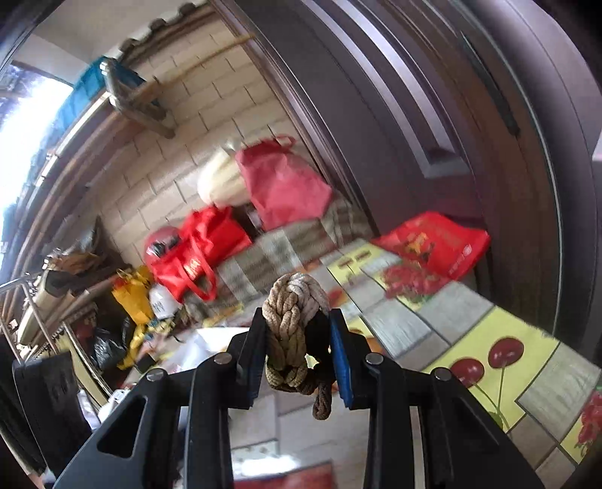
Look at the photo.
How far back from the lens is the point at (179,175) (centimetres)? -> 100.4
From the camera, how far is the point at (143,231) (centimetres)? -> 103.9
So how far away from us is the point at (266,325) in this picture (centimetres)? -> 9.6
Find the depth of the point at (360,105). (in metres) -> 0.648
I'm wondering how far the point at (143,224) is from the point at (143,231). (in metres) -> 0.041
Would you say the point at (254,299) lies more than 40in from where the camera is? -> no
